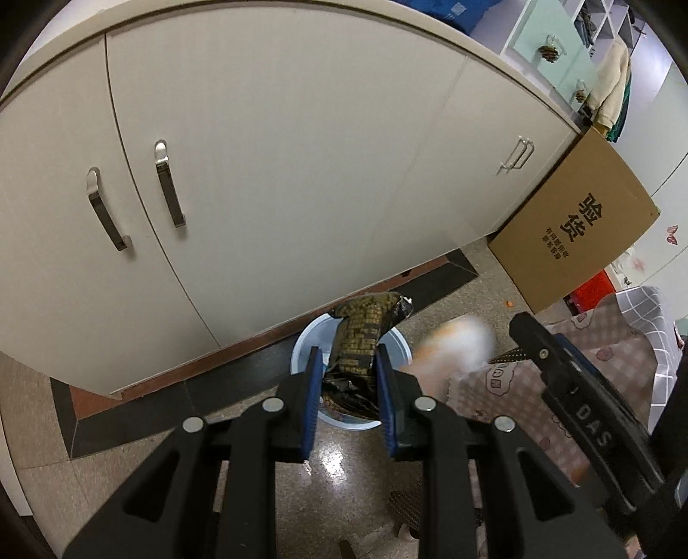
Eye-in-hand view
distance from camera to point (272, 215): 33cm
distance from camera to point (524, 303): 109cm
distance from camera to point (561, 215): 80cm
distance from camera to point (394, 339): 55cm
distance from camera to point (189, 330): 45cm
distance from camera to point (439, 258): 106cm
